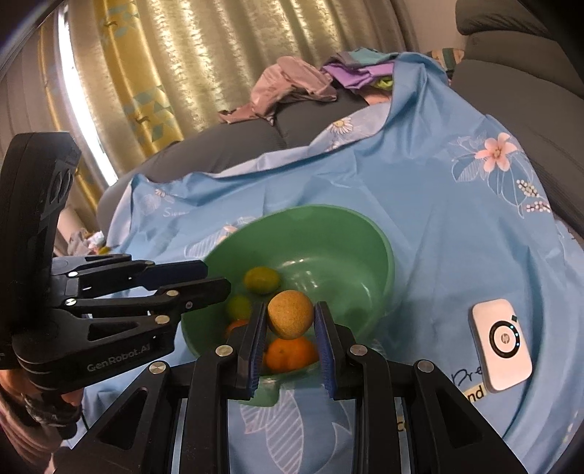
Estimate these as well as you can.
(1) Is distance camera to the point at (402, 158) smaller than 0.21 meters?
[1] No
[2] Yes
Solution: [1] No
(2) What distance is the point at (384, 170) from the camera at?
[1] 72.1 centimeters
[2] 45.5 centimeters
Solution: [2] 45.5 centimeters
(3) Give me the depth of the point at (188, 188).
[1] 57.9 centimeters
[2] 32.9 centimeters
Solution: [1] 57.9 centimeters
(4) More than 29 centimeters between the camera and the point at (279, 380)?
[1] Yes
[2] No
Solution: [2] No
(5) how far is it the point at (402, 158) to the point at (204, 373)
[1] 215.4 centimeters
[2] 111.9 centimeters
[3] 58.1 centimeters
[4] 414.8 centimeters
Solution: [3] 58.1 centimeters
